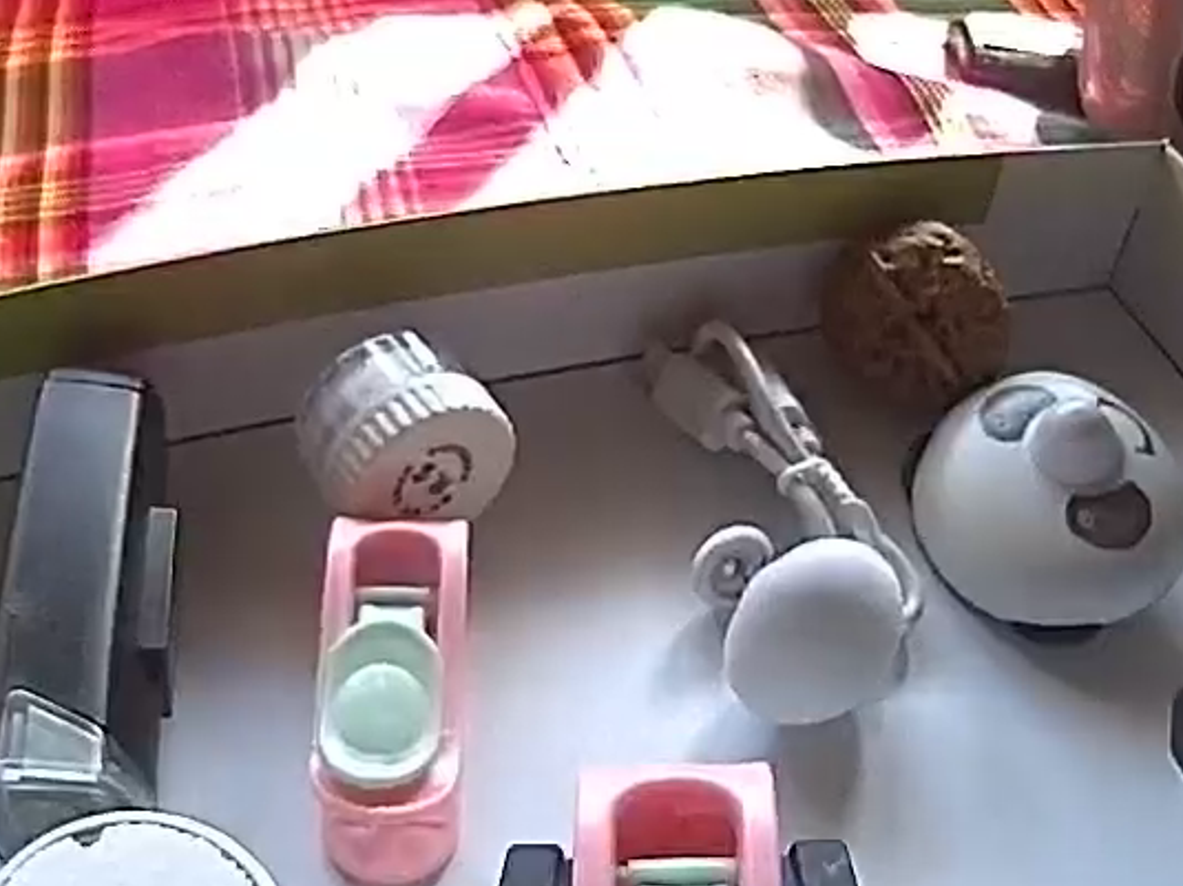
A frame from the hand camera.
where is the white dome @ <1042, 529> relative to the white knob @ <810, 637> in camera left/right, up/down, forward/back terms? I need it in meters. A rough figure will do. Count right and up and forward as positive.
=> 0.04, 0.01, 0.02
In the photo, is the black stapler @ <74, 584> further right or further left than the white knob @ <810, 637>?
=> left
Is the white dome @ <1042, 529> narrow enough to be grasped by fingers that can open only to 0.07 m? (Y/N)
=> Y.
